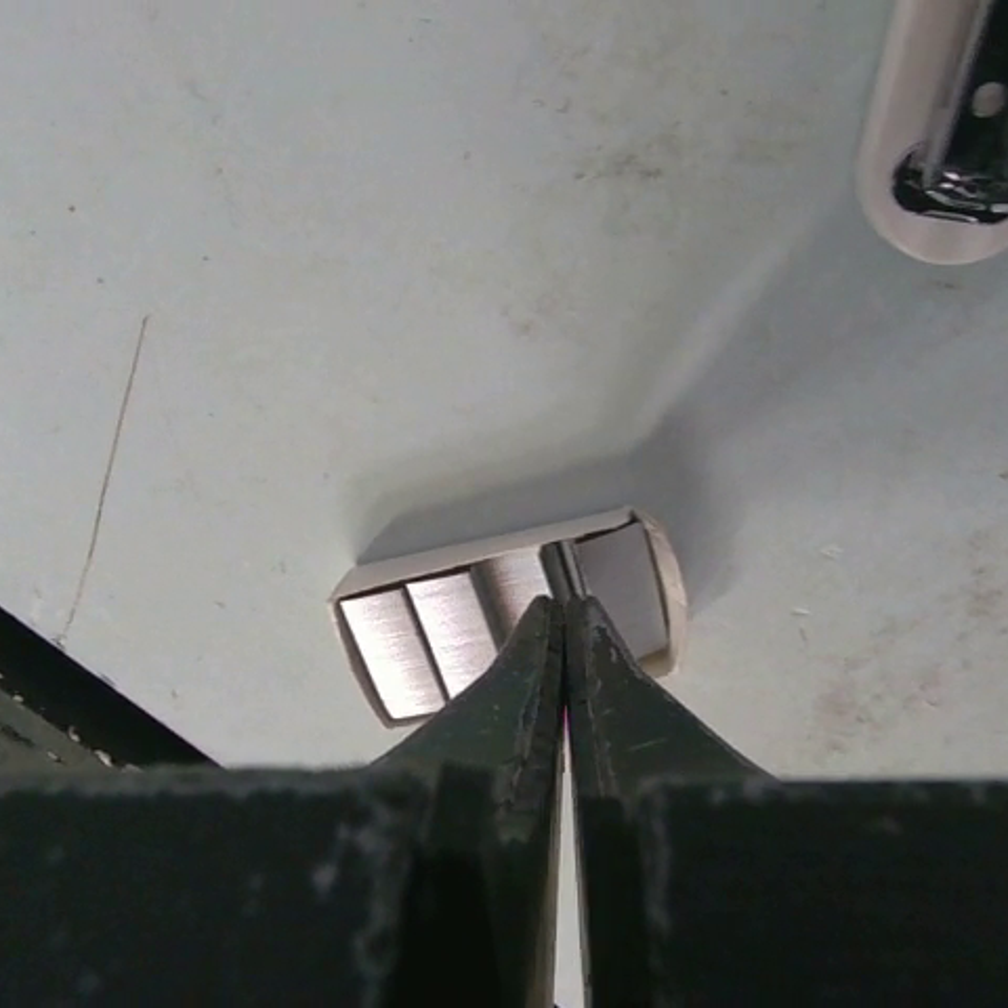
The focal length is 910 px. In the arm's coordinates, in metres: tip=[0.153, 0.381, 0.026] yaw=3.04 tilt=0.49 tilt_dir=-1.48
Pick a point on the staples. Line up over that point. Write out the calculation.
Staples: pixel (425, 643)
Spot straight below the gripper: (573, 557)
Gap right in the image ≈ -0.024 m
Gap up in the image ≈ -0.009 m
Image right, in the arm's axes = (cos(yaw), sin(yaw)) = (cos(3.04), sin(3.04)) = (-0.995, 0.101)
Image up, in the arm's axes = (-sin(yaw), cos(yaw)) = (-0.101, -0.995)
Move = gap right × image right + gap up × image up = -0.024 × (-0.995, 0.101) + (-0.009) × (-0.101, -0.995) = (0.025, 0.007) m
New position = tip + move = (0.153, 0.381) + (0.025, 0.007) = (0.178, 0.388) m
Length of the move = √(0.025² + 0.007²) = 0.026 m
Lined up before moving (within 0.02 m)? 0.026 ≥ 0.02, so no
